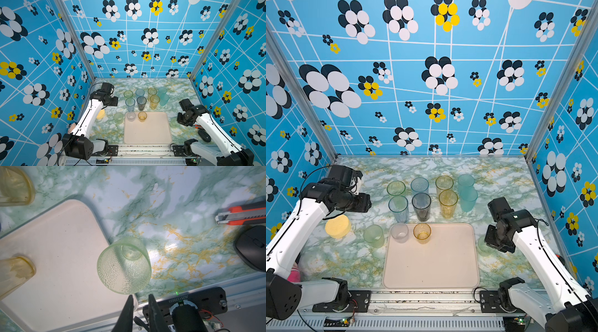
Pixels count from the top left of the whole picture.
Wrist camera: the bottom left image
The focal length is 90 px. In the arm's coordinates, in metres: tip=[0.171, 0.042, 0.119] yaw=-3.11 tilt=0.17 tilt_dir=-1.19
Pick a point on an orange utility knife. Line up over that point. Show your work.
Orange utility knife: pixel (244, 214)
Going straight down, the gripper lands at: (142, 255)
Gap right in the image ≈ 0.172 m
Gap up in the image ≈ 0.078 m
Image right, in the arm's axes = (cos(yaw), sin(yaw)) = (cos(-3.11), sin(-3.11)) = (-1.000, -0.032)
Image up, in the arm's axes = (-sin(yaw), cos(yaw)) = (0.032, -1.000)
Move = gap right × image right + gap up × image up = 0.172 × (-1.000, -0.032) + 0.078 × (0.032, -1.000) = (-0.170, -0.084) m
New position = tip + move = (0.171, 0.042) + (-0.170, -0.084) = (0.001, -0.042) m
Distance to move = √((-0.170)² + (-0.084)²) = 0.190 m
Lined up already (within 0.02 m)? 0.190 ≥ 0.02, so no
